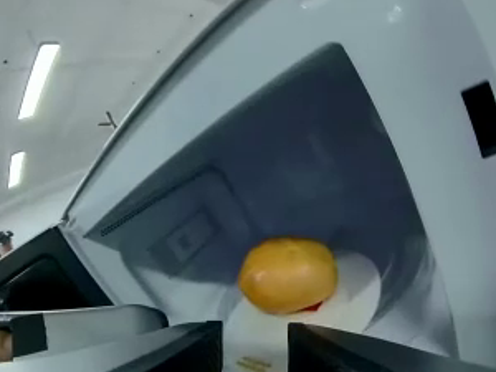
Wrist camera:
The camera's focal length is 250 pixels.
**Question:** width of the food? Roughly is fine.
**Answer:** 78 mm

**Question:** how far the white plate at column 344, row 311 from the food at column 285, row 276
Roughly is fine.
**Answer:** 56 mm

